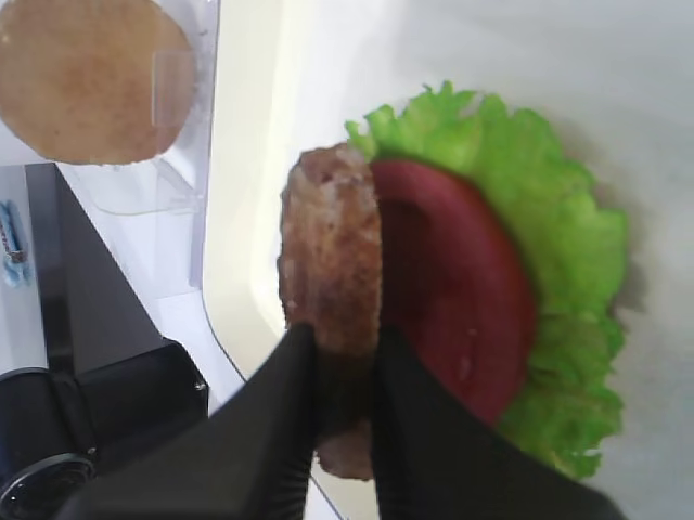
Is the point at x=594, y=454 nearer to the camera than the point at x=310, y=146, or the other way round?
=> the point at x=594, y=454
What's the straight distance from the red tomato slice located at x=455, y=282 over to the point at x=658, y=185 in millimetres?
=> 49 millimeters
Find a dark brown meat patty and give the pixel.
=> x=331, y=244
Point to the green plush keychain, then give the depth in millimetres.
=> not in the image
